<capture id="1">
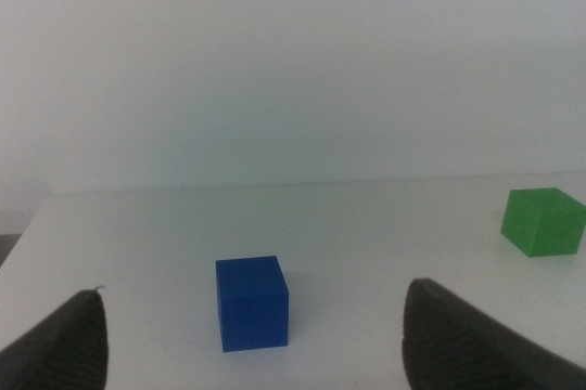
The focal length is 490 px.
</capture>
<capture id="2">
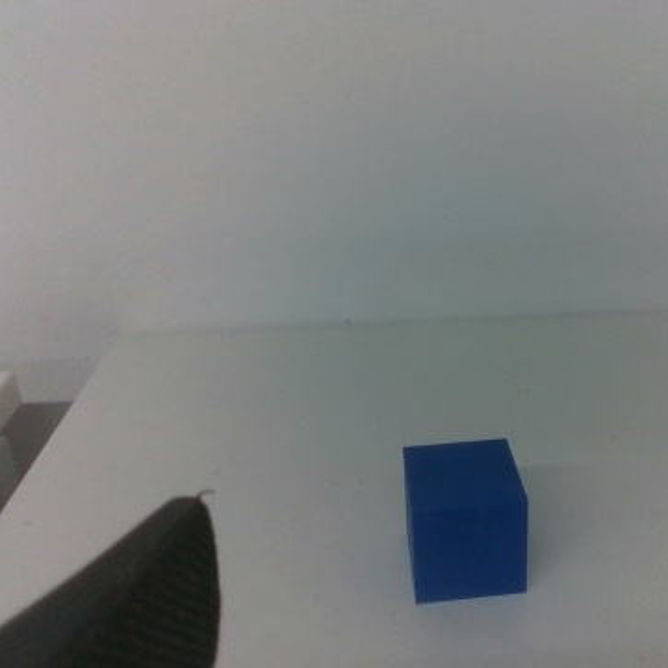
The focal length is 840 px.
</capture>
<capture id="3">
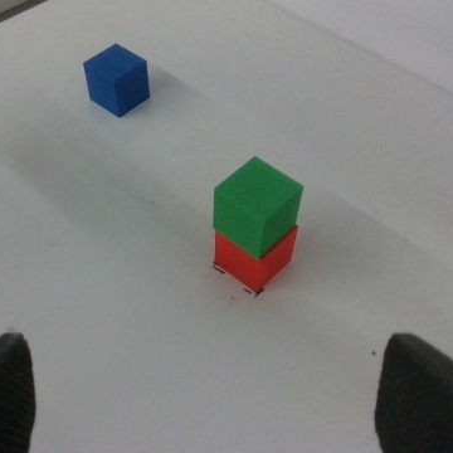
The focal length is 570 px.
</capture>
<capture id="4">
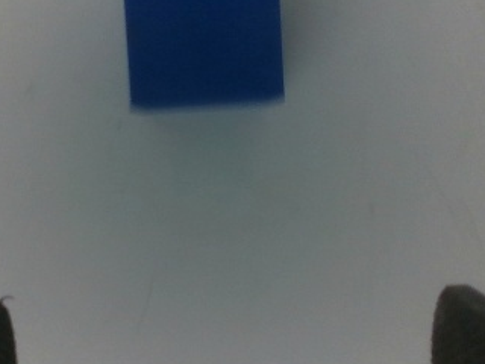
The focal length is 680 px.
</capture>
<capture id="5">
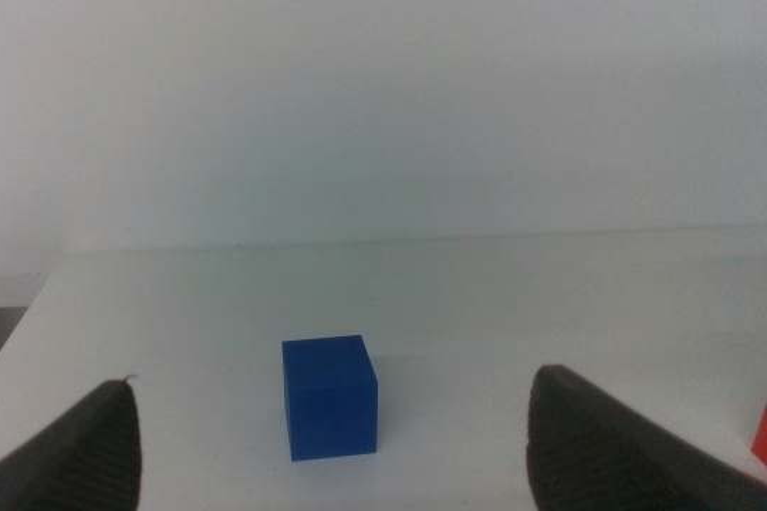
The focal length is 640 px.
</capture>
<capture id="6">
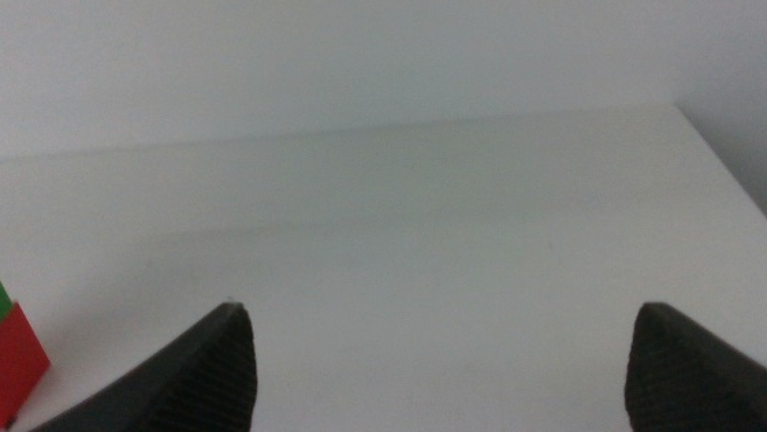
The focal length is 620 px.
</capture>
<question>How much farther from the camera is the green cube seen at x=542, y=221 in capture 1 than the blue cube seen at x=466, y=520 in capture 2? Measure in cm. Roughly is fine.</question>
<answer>10 cm</answer>
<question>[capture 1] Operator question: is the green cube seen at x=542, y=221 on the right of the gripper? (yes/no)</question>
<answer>Yes</answer>
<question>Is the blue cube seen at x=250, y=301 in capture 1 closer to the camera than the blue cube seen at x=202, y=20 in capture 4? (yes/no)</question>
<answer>No</answer>
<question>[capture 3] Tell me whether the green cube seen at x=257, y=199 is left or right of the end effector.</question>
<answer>Right</answer>
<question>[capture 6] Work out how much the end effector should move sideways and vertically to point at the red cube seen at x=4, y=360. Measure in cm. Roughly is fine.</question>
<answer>Left: 23 cm, down: 14 cm</answer>
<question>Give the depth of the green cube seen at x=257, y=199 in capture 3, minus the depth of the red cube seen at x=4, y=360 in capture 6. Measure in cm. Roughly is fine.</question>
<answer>8 cm</answer>
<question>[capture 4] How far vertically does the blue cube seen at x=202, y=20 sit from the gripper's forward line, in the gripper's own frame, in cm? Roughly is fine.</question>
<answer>Up: 3 cm</answer>
